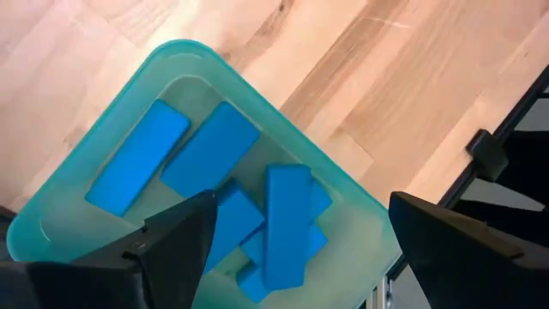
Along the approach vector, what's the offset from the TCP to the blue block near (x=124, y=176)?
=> 56 millimetres
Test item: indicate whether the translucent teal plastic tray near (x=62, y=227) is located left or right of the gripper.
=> Left
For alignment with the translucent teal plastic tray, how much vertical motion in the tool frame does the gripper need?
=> 31 millimetres down
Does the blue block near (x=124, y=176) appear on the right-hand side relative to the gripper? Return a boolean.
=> False
